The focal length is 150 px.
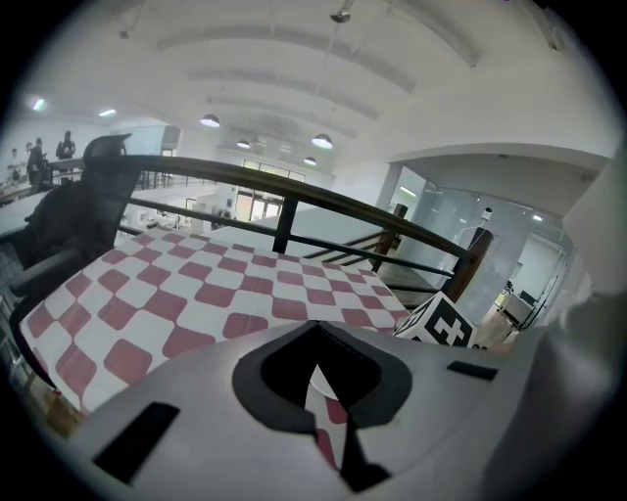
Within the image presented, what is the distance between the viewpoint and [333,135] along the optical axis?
447.2cm

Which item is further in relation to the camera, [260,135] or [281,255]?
[260,135]

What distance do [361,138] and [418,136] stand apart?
9.531 feet

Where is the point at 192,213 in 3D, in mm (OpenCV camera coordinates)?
(-547, -157, 537)

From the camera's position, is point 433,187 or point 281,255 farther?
point 433,187

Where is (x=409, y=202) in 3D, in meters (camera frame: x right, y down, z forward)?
(2.655, -1.342, 3.711)

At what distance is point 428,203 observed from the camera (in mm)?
3356

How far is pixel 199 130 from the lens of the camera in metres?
3.207

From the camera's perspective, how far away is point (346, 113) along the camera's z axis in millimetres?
3207

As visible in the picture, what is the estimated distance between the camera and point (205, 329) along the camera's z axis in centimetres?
21.0

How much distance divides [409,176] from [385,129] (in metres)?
1.364

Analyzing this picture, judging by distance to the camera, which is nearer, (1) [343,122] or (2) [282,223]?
(2) [282,223]

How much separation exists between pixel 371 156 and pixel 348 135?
1872 millimetres

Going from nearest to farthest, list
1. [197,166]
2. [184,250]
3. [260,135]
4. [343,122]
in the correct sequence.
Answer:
[184,250] → [197,166] → [343,122] → [260,135]

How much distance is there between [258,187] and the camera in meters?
0.529

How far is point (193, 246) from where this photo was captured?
1.361ft

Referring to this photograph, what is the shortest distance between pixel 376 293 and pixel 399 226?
376mm

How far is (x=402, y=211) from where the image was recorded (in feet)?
6.993

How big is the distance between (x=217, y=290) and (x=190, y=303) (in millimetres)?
71

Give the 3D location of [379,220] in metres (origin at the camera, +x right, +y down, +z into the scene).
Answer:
(0.296, -0.132, 0.650)

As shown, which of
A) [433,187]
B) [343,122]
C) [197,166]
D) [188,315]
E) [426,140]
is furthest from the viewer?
[343,122]

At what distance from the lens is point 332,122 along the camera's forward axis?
12.548 feet

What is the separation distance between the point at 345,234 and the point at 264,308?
205.0 cm
